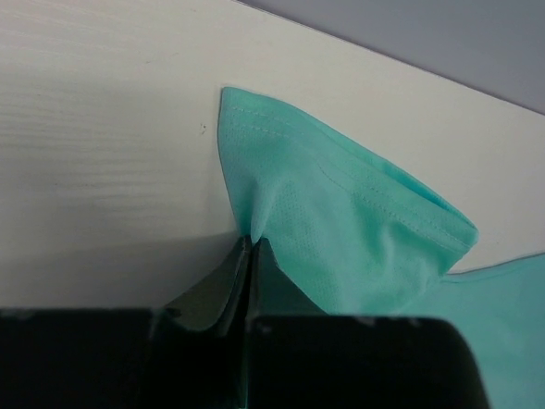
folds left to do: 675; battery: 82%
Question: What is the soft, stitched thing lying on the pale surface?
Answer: A piece of teal fabric

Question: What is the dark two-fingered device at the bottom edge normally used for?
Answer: Gripping and picking things up

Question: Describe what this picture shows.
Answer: A dark gripper is at the edge of a piece of teal fabric with stitched edges, which lies on a pale, faintly grained surface.

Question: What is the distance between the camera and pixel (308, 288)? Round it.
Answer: Around 17 centimetres.

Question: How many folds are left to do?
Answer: There are 675 folds left to do.

